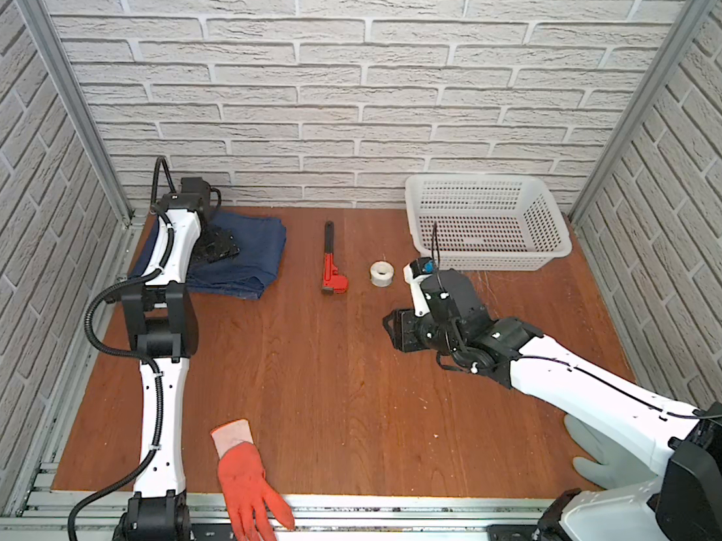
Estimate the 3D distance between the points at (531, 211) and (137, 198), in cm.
102.1
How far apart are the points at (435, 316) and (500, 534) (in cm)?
41.4
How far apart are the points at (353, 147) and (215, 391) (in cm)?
63.4
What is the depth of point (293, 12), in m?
0.890
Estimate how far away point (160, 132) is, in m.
1.096
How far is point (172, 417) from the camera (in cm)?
69.6
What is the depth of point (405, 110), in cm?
106.0
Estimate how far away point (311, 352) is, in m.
0.986
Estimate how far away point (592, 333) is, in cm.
102.9
